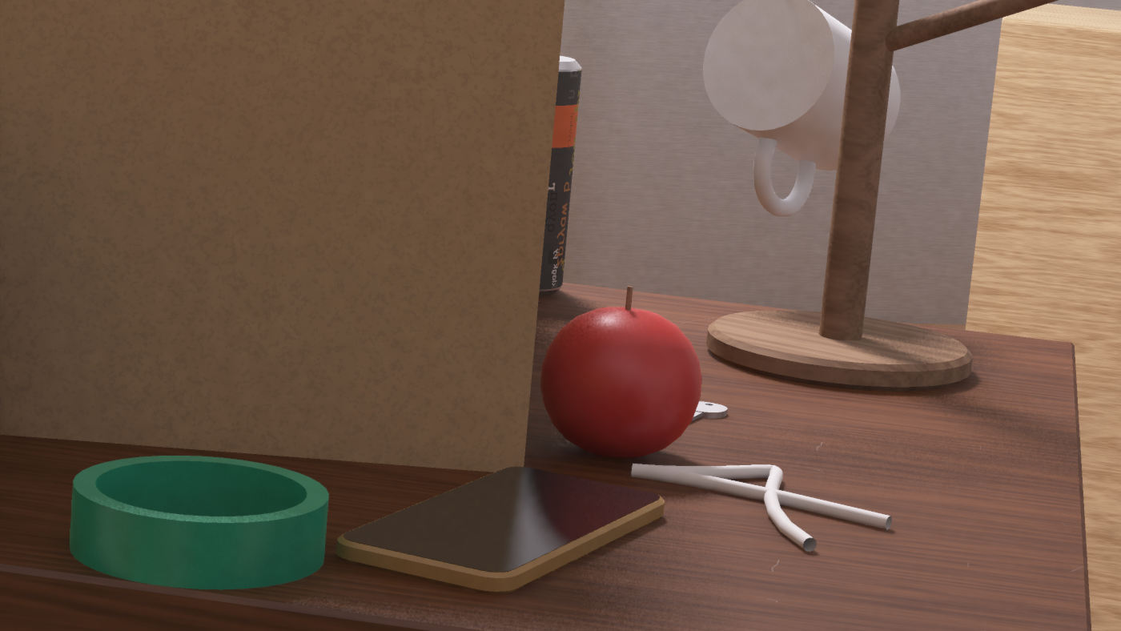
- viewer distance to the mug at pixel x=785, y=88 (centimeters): 148.1
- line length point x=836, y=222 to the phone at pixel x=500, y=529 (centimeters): 44.6
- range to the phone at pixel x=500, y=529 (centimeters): 102.0
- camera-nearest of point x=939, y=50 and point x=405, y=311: point x=405, y=311
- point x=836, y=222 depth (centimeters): 141.4
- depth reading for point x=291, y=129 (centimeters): 110.8
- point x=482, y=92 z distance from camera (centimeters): 110.8
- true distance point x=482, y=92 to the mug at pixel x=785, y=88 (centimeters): 40.5
